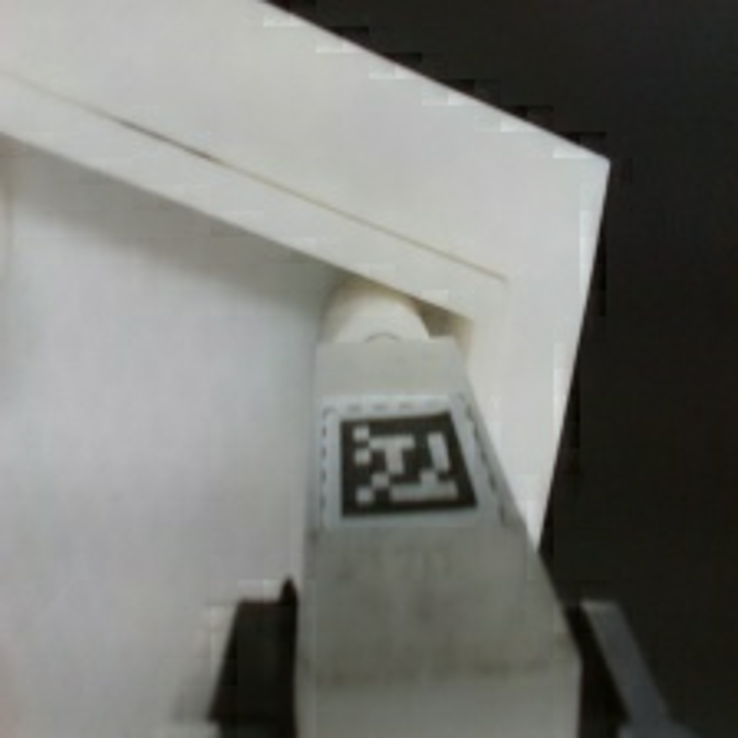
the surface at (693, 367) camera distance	6in
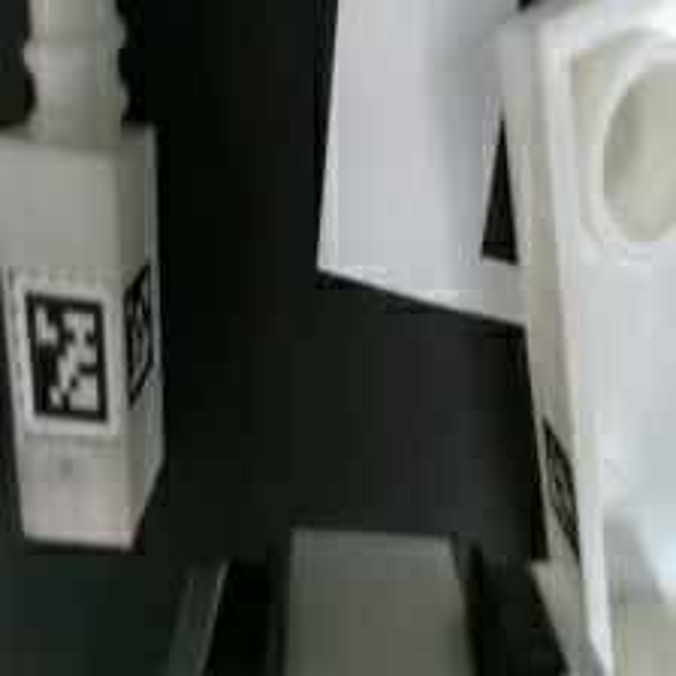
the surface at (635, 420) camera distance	7in
